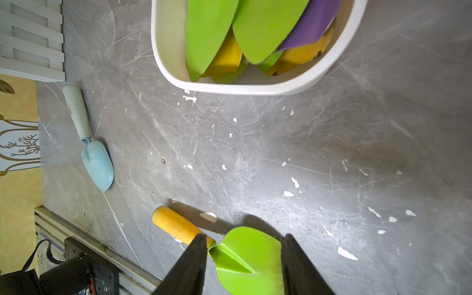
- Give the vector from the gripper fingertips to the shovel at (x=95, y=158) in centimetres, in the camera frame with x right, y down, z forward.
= (-26.4, -3.4, 20.7)
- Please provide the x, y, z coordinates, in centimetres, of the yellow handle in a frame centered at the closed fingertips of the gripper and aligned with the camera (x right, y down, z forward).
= (-8.2, 4.1, 11.6)
